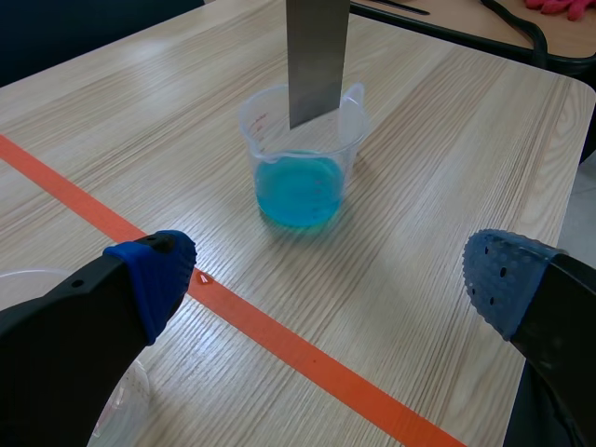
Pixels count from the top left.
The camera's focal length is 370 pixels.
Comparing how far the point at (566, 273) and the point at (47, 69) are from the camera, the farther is the point at (47, 69).
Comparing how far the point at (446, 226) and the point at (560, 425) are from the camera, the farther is the point at (446, 226).
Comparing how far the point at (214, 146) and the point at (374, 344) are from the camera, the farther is the point at (214, 146).
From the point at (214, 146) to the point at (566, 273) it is 34.2 centimeters.
